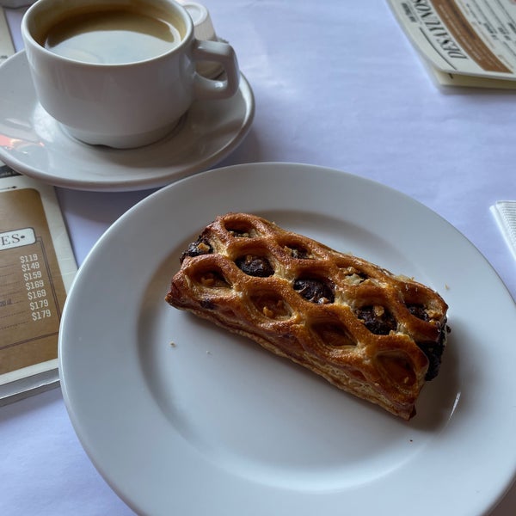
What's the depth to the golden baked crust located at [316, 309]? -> ~355 mm
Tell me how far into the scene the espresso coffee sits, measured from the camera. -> ~423 mm
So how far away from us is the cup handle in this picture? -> ~425 mm
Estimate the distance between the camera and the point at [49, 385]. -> ~358 mm
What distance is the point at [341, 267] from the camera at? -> ~374 mm
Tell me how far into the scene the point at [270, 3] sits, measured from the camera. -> ~561 mm
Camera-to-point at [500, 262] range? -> ~428 mm
